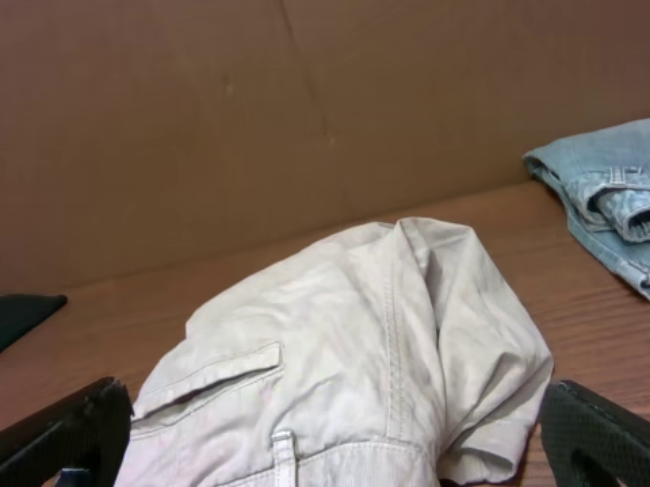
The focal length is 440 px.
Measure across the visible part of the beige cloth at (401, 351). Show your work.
True span ≈ 27.1 cm
Endpoints: (167, 353), (548, 351)
Span in pixels = √((548 − 167)² + (353 − 351)²) = 381 px
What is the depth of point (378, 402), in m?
0.228
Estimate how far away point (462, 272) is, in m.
0.345
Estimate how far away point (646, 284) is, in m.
0.339
